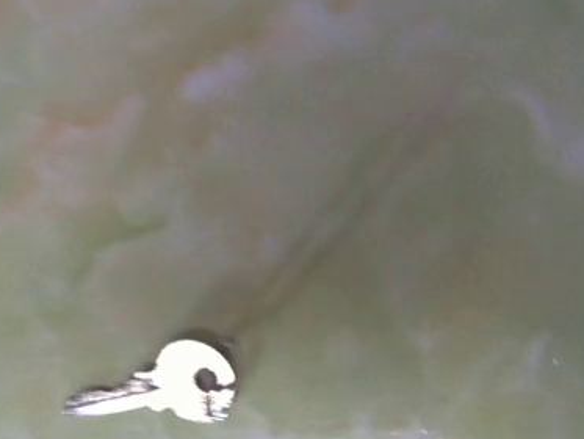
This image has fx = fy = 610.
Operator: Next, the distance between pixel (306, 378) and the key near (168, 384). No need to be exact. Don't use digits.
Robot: three centimetres
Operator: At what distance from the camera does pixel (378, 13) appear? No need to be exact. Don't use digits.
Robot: twelve centimetres
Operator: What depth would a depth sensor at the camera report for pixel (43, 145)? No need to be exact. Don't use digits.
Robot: fourteen centimetres
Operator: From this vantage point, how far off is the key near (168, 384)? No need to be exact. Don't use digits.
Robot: fourteen centimetres
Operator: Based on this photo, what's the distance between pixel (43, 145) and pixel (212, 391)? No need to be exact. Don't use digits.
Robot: seven centimetres
